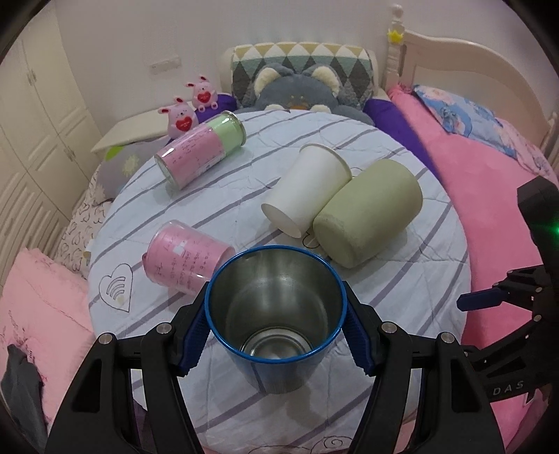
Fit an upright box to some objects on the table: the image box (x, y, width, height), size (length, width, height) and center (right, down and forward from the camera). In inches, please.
1. green cup: [313, 159, 110, 109]; [4.1, 2.5, 2.8]; [3.5, -0.3, 7.8] in

